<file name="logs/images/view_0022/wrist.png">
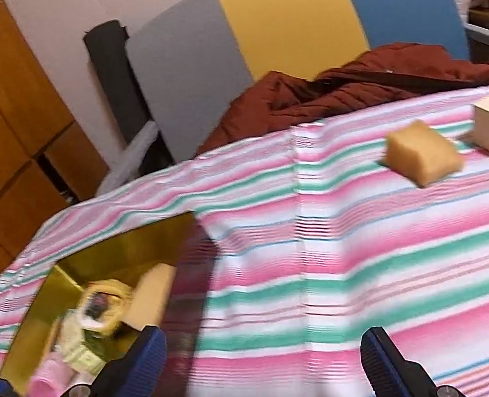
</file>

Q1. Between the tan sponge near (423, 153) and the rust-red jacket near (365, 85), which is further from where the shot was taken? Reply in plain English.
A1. Out of the rust-red jacket near (365, 85) and the tan sponge near (423, 153), the one further from the camera is the rust-red jacket.

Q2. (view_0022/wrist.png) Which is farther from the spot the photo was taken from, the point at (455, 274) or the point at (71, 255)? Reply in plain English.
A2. Ranking the point at (455, 274) and the point at (71, 255) by depth, the farther comes out as the point at (71, 255).

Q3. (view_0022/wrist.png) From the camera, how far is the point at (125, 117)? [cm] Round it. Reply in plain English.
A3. The estimated depth of the point at (125, 117) from the camera is 113 cm.

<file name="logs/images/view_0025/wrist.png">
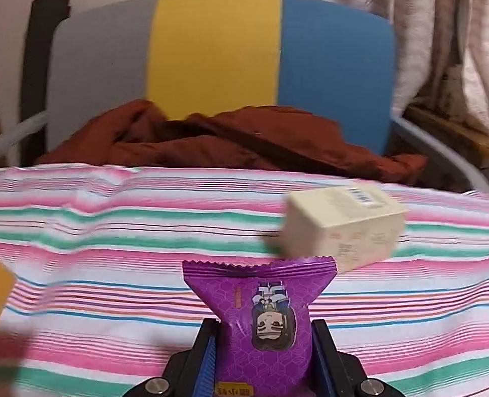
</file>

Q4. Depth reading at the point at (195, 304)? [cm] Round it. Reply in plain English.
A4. Relative to the camera, the point at (195, 304) sits at a depth of 19 cm.

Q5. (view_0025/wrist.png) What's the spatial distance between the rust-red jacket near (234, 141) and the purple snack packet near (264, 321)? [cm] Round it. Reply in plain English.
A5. Straight-line distance, the rust-red jacket near (234, 141) to the purple snack packet near (264, 321): 42 cm.

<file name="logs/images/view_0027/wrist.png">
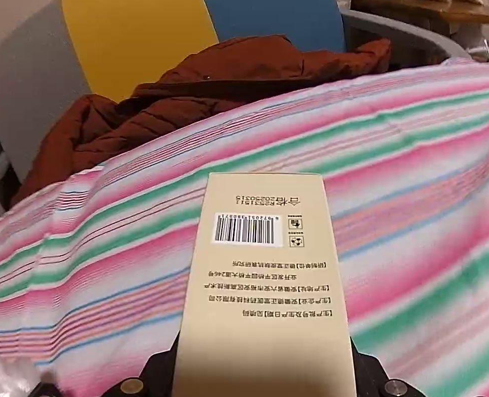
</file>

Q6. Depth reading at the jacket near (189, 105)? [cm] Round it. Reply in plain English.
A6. From where the picture was taken, the jacket near (189, 105) is about 44 cm away.

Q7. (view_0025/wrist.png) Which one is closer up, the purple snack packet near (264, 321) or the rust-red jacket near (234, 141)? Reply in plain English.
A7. Between the rust-red jacket near (234, 141) and the purple snack packet near (264, 321), the nearer to the camera turns out to be the purple snack packet.

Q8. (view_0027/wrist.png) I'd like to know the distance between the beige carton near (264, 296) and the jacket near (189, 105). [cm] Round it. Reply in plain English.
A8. The 3D distance between the beige carton near (264, 296) and the jacket near (189, 105) comes to 40 cm.

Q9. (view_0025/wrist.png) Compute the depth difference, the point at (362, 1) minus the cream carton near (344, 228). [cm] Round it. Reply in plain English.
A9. Relative to the cream carton near (344, 228), the point at (362, 1) is further back by 69 cm.

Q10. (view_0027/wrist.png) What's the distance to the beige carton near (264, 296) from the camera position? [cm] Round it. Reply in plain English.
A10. The camera is separated from the beige carton near (264, 296) by 9 cm.

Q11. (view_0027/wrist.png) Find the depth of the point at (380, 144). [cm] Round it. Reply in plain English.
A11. From where the picture was taken, the point at (380, 144) is about 24 cm away.

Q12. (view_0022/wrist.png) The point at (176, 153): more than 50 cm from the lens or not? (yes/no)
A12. Yes

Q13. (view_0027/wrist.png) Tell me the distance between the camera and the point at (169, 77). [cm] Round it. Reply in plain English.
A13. The point at (169, 77) lies at roughly 46 cm from the camera.

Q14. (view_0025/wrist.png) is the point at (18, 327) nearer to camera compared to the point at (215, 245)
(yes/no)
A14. Yes

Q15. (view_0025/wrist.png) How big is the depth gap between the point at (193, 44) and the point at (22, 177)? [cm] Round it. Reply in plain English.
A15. Taking the point at (22, 177) as the reference, the point at (193, 44) is farther away by 44 cm.

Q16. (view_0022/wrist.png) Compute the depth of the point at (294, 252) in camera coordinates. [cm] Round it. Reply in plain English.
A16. Relative to the camera, the point at (294, 252) sits at a depth of 26 cm.

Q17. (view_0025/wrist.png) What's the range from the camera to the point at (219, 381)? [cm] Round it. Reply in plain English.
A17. The point at (219, 381) appears at a camera distance of 9 cm.

